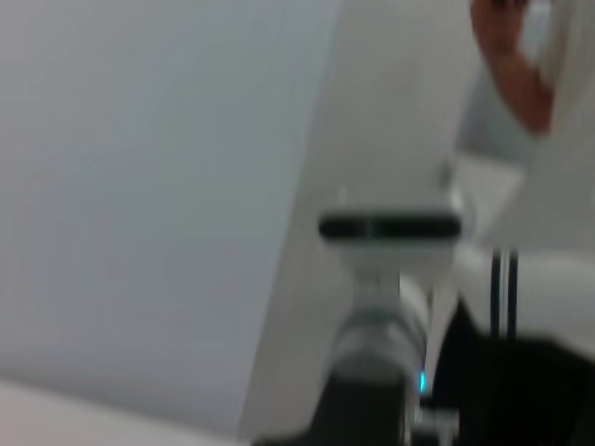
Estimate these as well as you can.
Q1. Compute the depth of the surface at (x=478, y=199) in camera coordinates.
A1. approx. 1664mm

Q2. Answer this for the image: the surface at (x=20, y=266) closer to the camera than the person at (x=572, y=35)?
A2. yes

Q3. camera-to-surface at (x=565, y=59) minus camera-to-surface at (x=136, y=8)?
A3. approx. 271mm

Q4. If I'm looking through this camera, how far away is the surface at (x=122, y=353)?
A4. approx. 837mm

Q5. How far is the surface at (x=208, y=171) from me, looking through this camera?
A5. approx. 825mm

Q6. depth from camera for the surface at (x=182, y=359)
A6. approx. 839mm

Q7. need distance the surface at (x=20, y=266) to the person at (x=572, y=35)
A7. approx. 776mm

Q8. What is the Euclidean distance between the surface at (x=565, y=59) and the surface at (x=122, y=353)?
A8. approx. 709mm

